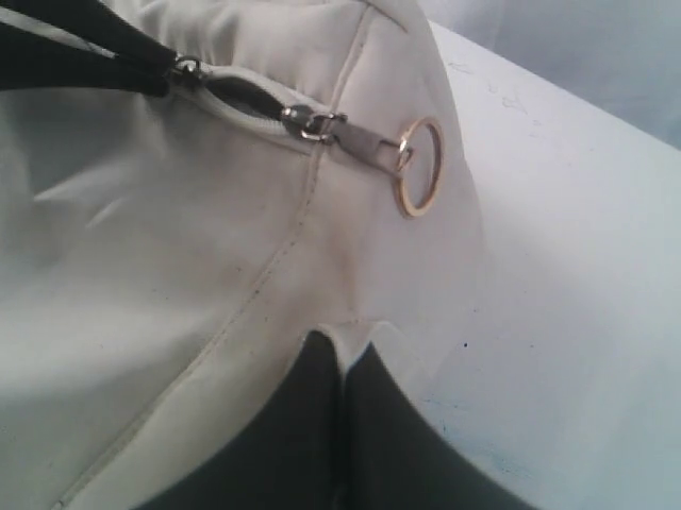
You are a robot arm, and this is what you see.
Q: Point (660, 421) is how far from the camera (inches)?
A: Around 11.6 inches.
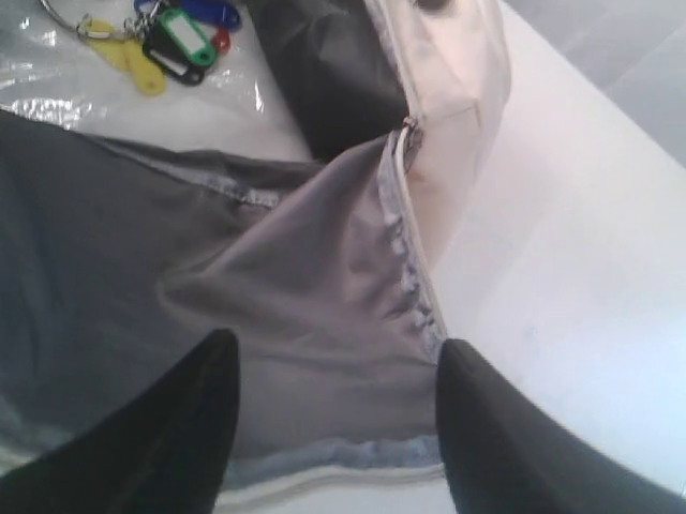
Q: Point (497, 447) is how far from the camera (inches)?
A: Around 3.3 inches.
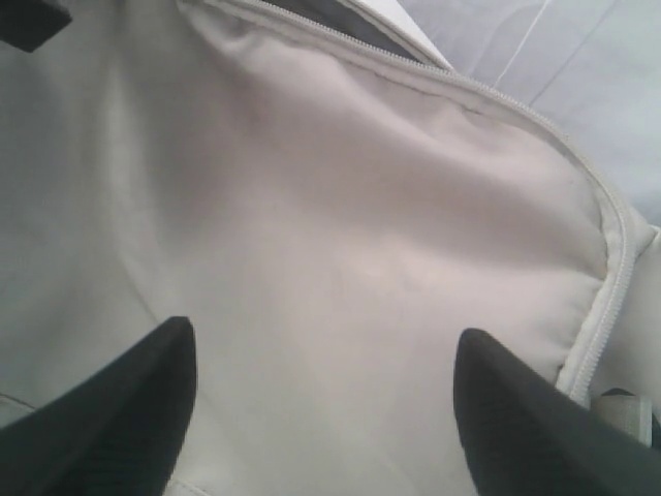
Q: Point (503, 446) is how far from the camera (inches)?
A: Around 3.7 inches.
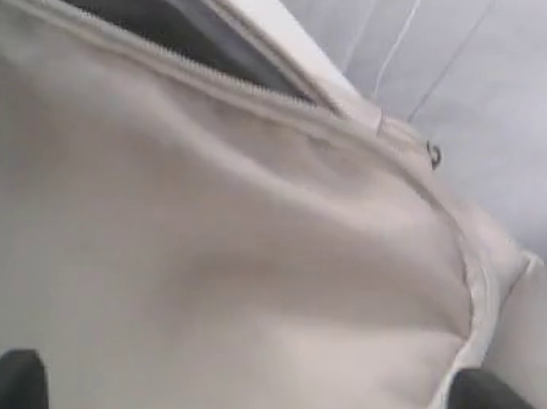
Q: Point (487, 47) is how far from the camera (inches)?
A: Around 24.2 inches.
